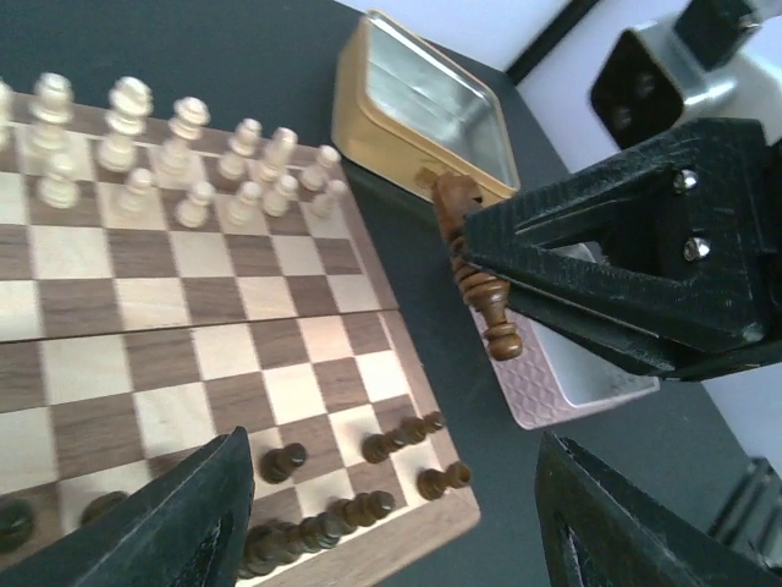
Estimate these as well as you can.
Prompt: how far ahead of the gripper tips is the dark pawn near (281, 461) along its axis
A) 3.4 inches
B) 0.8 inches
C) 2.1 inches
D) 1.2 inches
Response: A

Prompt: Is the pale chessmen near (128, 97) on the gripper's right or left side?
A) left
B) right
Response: A

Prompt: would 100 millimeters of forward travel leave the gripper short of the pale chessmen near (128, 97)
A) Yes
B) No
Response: A

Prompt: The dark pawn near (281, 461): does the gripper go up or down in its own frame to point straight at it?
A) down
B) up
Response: A

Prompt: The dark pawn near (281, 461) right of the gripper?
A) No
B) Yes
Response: A

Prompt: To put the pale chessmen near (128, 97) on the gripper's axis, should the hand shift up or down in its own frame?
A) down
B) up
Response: B

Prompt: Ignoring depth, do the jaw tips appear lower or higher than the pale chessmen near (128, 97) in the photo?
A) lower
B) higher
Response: A

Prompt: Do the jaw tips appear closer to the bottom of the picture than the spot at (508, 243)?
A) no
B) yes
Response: B

